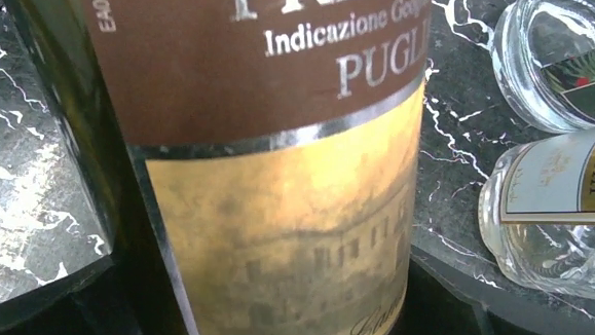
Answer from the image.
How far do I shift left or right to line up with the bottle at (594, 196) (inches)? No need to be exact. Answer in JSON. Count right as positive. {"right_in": 5}
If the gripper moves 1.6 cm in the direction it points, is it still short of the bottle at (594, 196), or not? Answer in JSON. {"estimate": true}
